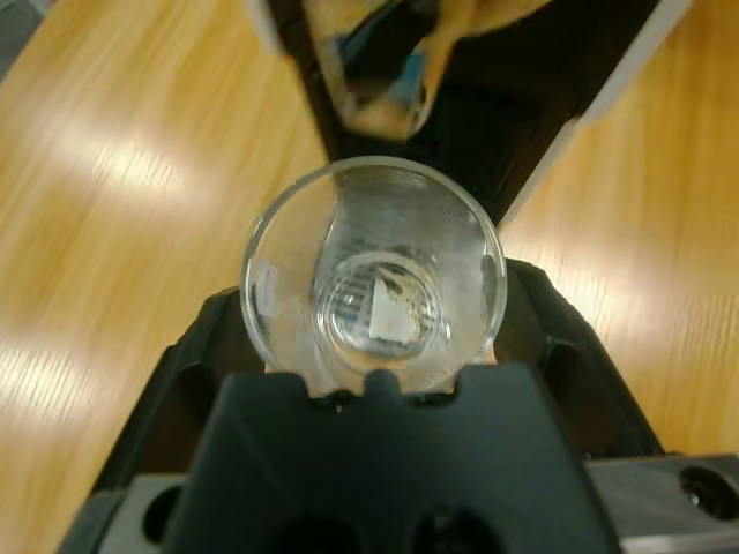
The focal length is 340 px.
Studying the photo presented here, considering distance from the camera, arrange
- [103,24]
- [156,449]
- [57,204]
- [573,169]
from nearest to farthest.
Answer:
[156,449] → [573,169] → [57,204] → [103,24]

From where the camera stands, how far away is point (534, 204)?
0.685 ft

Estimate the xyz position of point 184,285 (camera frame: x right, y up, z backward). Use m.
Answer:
(-0.121, 0.009, -0.214)

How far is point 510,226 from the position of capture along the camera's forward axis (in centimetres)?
20.7

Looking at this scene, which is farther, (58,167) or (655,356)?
(58,167)

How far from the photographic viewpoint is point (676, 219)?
201 millimetres

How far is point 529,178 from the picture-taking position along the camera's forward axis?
128 mm

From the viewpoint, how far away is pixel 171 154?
236mm

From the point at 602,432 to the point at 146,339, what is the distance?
23.3cm

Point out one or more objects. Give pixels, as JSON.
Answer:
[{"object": "clear glass", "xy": [377, 284]}]

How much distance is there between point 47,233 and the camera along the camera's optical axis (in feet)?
0.756

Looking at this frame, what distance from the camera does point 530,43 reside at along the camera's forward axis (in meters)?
0.082

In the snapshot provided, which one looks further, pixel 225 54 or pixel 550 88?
pixel 225 54

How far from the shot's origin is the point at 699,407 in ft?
0.584

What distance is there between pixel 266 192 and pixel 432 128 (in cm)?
14.3

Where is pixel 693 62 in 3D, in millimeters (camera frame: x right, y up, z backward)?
(215, 161, -222)

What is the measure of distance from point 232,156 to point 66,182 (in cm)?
12.3

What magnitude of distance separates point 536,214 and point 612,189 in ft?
0.160
